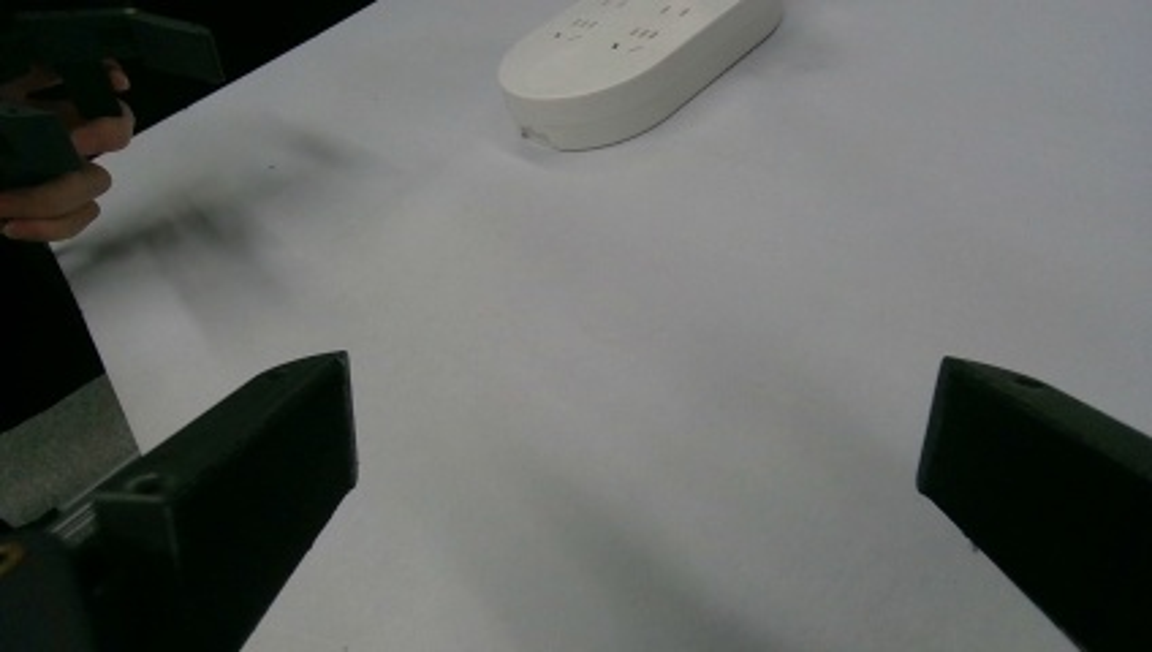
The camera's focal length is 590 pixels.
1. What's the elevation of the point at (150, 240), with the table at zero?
0mm
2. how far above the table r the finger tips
75mm
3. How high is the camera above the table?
164mm
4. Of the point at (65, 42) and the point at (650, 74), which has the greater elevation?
the point at (65, 42)
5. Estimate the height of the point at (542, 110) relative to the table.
24mm
